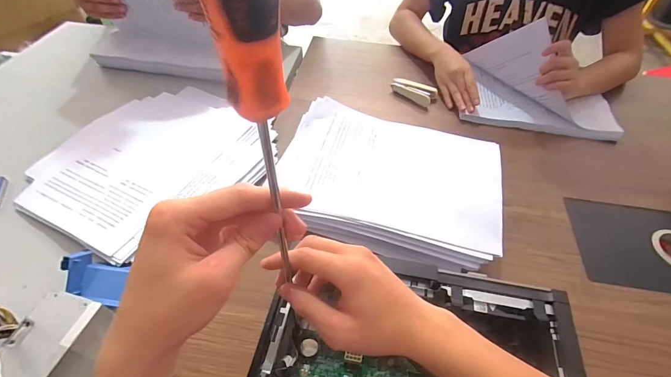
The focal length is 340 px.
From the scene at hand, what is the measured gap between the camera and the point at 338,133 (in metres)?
0.56

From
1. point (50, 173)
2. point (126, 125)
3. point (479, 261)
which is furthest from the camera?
point (126, 125)

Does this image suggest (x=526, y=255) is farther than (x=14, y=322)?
Yes

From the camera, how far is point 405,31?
0.85 meters

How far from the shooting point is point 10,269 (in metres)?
0.47

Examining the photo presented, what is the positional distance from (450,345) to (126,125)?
0.61m

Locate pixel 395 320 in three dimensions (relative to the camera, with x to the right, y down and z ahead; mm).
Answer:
(45, 100, 257)

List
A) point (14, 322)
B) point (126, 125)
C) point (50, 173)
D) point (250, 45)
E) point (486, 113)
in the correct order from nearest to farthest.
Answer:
point (250, 45)
point (14, 322)
point (50, 173)
point (126, 125)
point (486, 113)

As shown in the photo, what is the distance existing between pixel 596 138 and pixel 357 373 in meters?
0.62

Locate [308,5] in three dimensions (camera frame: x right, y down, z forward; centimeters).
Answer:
(-6.8, -47.2, 90.1)

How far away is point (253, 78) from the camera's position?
14.9 cm

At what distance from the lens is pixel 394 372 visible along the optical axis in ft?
1.23

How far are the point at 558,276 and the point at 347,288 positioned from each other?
35.7cm

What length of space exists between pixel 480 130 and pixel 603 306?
350 mm

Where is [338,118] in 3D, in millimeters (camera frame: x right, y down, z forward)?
(6, -113, 563)

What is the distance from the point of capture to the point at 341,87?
2.441ft

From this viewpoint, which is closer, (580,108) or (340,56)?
(580,108)

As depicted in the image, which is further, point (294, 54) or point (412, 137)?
point (294, 54)

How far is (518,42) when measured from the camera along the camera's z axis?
27.15 inches

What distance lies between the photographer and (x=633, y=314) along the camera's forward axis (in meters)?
0.43

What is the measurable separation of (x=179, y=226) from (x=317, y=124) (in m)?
0.39

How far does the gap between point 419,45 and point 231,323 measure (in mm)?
705

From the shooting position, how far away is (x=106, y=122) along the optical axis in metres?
0.61
